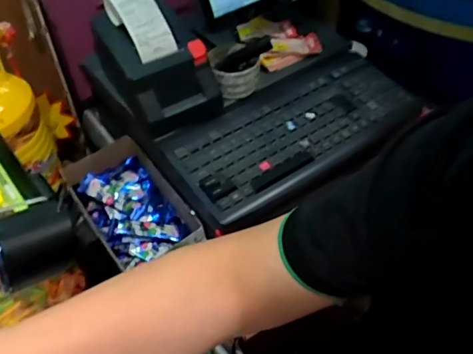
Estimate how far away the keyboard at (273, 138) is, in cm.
74.6
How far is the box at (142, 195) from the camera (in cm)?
75.2
